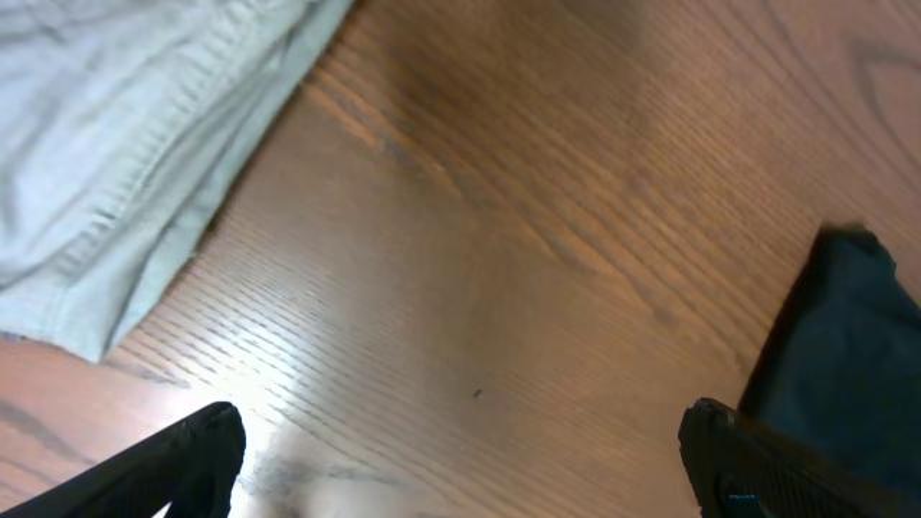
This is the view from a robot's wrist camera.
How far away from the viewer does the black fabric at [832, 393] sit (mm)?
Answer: 360 millimeters
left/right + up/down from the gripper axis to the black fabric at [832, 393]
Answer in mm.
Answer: Right by 287 millimeters, down by 180 millimeters
